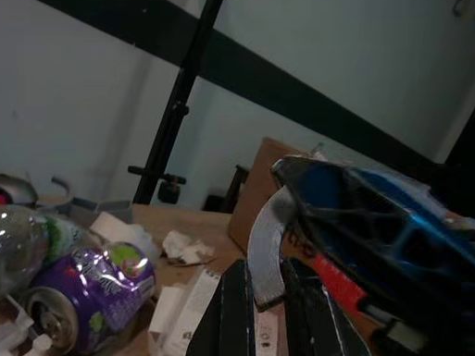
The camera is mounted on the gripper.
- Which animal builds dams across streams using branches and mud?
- Beavers build dams out of branches and mud.
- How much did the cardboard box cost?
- I can't tell its price from a photo.
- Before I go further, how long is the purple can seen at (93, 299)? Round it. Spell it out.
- Ten centimetres
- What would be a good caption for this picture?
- A dim, cluttered surface with a drink can, crumpled paper and a cardboard box against a pale wall.
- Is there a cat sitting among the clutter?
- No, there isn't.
